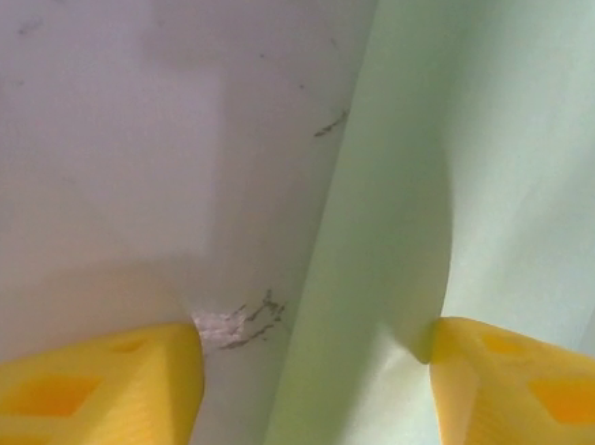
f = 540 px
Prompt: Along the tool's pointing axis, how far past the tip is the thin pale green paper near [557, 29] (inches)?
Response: 1.2 in

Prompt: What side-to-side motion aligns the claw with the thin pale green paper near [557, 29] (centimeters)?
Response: Right by 4.5 cm

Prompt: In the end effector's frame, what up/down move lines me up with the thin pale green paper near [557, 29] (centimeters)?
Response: Up by 4.8 cm

